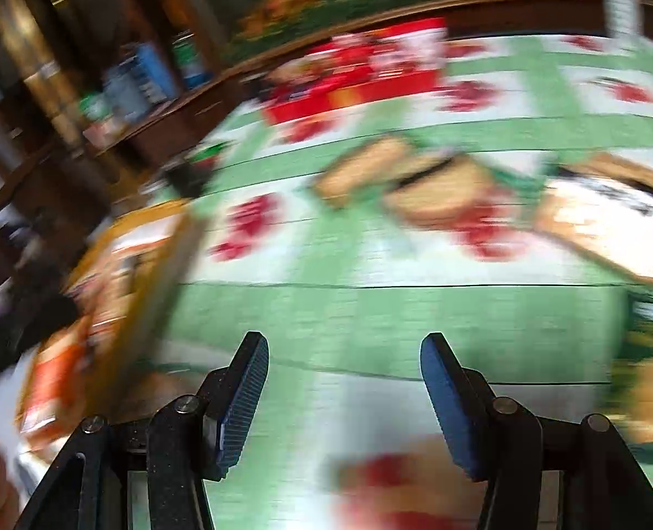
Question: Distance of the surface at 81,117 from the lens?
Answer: 1535 mm

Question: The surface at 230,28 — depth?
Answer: 1178 mm

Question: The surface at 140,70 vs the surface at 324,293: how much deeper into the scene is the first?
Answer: 1136 mm

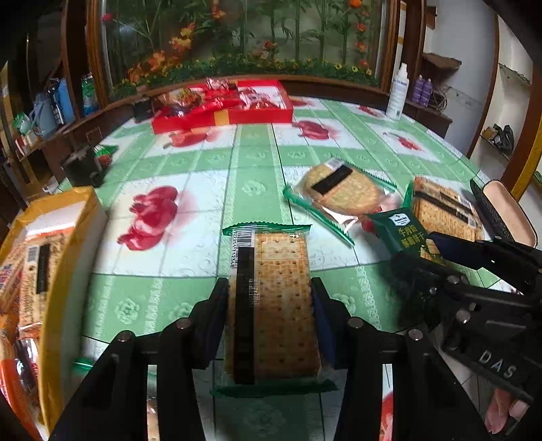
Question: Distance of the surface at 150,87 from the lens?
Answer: 861 mm

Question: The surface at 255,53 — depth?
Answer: 871 mm

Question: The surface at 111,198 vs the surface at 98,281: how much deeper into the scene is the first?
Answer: 72 mm

